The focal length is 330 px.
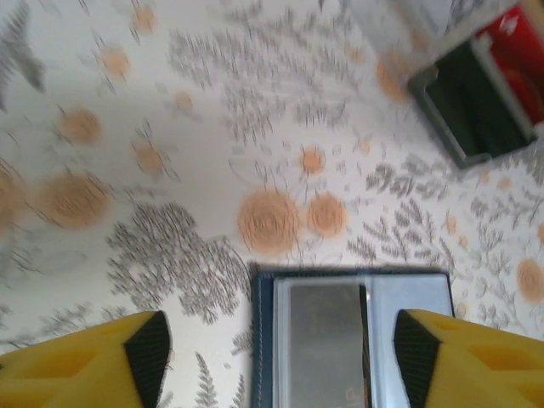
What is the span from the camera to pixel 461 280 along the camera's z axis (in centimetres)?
26.4

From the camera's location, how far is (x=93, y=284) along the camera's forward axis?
0.162m

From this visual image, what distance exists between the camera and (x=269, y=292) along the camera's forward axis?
0.621 feet

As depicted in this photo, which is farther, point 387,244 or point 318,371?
point 387,244

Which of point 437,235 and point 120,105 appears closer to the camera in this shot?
point 120,105

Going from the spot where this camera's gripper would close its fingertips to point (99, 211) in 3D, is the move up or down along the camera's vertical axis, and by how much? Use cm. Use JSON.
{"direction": "up", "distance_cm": 3.1}

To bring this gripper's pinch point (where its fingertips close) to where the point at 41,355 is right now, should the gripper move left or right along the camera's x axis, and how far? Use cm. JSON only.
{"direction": "left", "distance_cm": 4.9}

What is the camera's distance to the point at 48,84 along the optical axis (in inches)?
6.71

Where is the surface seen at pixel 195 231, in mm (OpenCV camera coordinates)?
(-45, 15, 187)

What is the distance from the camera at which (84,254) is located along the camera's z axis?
0.535 feet

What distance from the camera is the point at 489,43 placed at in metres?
0.244

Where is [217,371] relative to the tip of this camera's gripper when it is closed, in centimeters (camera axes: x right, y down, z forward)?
(-3.3, 5.5, 8.4)

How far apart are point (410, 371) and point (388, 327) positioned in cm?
14.4

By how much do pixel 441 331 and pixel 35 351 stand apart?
8.8cm

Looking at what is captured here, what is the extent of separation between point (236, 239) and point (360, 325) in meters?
0.093

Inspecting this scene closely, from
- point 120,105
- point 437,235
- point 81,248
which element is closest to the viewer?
point 81,248

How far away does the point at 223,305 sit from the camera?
0.608 ft

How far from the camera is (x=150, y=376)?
0.270ft

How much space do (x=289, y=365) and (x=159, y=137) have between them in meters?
0.147

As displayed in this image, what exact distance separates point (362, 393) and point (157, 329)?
159mm

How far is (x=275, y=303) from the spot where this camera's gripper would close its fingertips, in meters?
0.097

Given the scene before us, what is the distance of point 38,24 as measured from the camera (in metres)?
0.174

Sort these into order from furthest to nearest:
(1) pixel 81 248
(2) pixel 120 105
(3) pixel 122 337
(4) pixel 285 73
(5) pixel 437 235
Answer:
(5) pixel 437 235
(4) pixel 285 73
(2) pixel 120 105
(1) pixel 81 248
(3) pixel 122 337

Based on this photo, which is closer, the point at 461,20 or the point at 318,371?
the point at 318,371

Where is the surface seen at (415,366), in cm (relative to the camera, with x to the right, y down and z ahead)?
(3.4, 4.0, 8.1)

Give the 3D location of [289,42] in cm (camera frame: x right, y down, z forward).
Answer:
(1.0, -11.7, 23.8)

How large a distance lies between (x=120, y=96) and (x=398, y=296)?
0.214 metres
